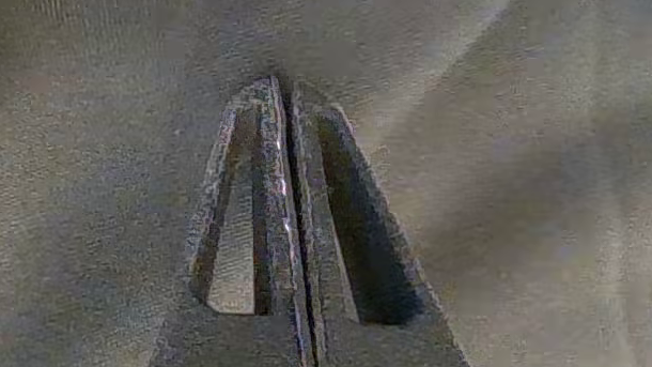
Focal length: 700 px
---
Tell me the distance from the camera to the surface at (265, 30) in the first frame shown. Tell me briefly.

Estimated at 5.2 in.

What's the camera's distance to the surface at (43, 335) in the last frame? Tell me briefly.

About 5.2 in from the camera.

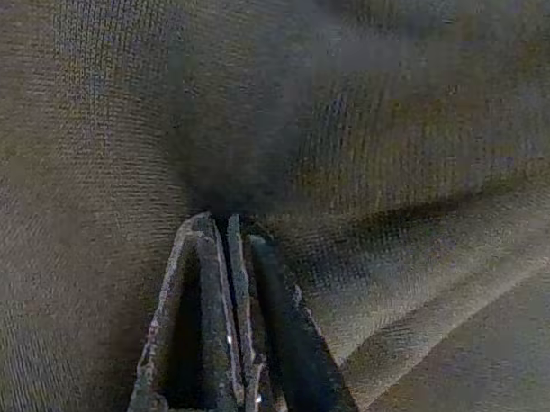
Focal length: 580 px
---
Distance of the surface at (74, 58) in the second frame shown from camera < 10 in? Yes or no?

Yes

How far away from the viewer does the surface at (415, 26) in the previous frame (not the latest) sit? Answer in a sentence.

Its depth is about 5.6 in.

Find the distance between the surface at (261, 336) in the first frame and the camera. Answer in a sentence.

It's 3.2 in away.

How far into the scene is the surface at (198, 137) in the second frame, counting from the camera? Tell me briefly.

Roughly 4.5 in.

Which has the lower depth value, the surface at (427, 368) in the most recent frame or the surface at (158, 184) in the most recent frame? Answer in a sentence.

It looks like the surface at (158, 184) in the most recent frame is nearer.

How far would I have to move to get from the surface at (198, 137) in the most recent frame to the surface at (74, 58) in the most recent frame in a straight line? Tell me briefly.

Approximately 1.1 in.

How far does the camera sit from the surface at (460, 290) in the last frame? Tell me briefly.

About 5.1 in from the camera.

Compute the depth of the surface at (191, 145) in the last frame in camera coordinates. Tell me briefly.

Roughly 4.5 in.

